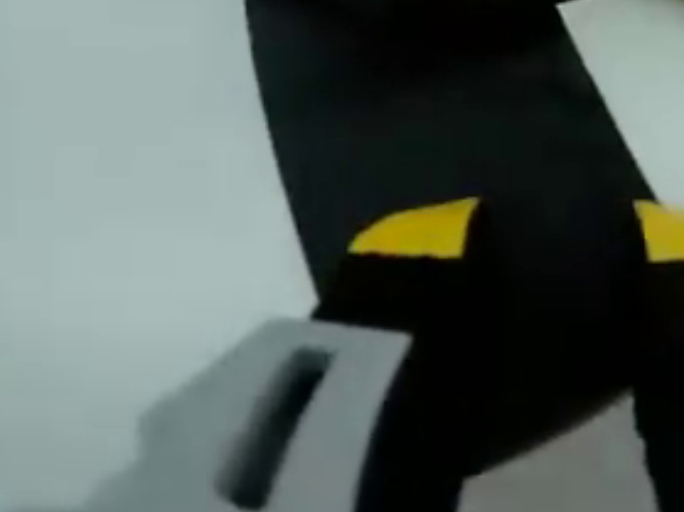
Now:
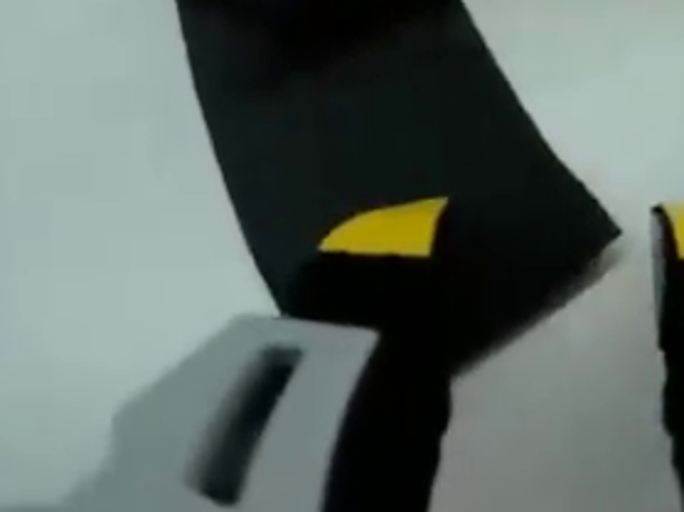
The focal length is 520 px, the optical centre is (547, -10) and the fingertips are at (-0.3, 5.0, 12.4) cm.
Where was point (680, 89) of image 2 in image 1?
out of view
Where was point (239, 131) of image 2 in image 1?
[301, 139]
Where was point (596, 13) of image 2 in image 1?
out of view
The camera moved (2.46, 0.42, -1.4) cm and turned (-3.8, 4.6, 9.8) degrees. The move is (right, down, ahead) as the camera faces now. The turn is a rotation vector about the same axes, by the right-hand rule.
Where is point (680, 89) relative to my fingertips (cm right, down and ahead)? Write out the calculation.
In image 1: out of view, so can't triangulate
Depth by eye ≈ 16.1 cm
Right of the camera ≈ 4.3 cm
Down from the camera ≈ 3.2 cm
From the fingertips = (right, down, depth) - fingertips = (4.3, 3.2, 16.1) - (-0.3, 5.0, 12.4) = (4.6, -1.8, 3.7) cm
If I closed now, would that point be between the fingertips? no
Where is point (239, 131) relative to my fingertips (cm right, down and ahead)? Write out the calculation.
In image 1: (301, 139)
Lens distortion: too large to triangulate
Depth by eye ≈ 14.2 cm
Right of the camera ≈ -9.9 cm
Down from the camera ≈ 4.5 cm
From the fingertips = (right, down, depth) - fingertips = (-9.9, 4.5, 14.2) - (-0.3, 5.0, 12.4) = (-9.6, -0.5, 1.8) cm
If I closed now, would that point be between the fingertips? no
